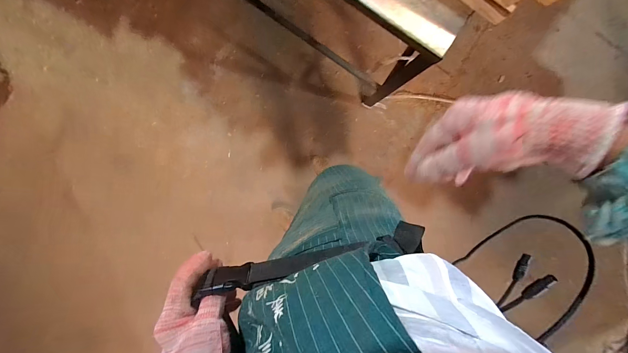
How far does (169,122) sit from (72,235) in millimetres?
700

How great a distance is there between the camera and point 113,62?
3.665 ft

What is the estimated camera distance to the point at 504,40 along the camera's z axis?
116.1 centimetres

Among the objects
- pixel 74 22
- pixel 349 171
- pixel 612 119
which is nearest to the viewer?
pixel 612 119

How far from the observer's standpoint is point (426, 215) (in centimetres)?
119.6

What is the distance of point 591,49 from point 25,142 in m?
2.313

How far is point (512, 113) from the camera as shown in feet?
0.701

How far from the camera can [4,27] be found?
1.063 meters

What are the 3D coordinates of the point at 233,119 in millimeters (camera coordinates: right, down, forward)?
(-347, -245, 1163)

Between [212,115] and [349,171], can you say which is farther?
[212,115]

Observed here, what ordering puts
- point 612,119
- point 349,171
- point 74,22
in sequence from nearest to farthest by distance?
1. point 612,119
2. point 349,171
3. point 74,22

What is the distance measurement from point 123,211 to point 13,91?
0.622 meters

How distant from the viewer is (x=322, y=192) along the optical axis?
0.550m

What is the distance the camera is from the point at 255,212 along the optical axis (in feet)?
3.913

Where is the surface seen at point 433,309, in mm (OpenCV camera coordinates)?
(96, 106, 216)

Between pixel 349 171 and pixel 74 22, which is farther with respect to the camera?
pixel 74 22

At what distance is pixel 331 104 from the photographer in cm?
114.6

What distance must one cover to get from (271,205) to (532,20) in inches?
53.32

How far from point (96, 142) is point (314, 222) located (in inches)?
47.04

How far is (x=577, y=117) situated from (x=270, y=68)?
1095 millimetres

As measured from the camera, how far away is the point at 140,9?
109.5 centimetres

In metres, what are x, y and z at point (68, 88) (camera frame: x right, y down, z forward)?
(-1.009, -0.362, 1.111)

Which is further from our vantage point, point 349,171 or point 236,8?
point 236,8
